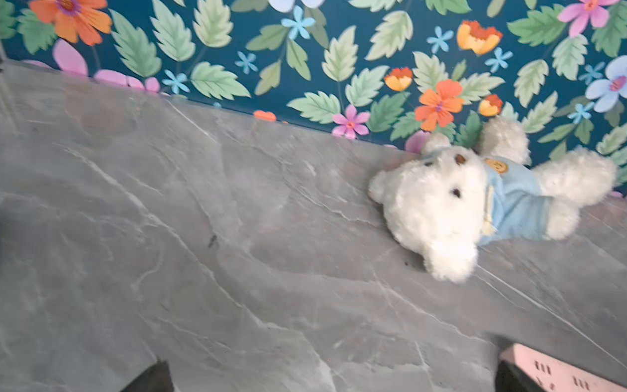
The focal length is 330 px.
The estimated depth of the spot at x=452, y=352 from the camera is 332 millimetres.
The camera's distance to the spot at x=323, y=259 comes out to 363 millimetres.
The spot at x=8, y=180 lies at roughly 337 millimetres from the camera.
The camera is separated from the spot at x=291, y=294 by 330 millimetres.
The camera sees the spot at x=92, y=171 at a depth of 365 millimetres.
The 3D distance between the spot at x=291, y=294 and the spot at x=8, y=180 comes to 284 millimetres.
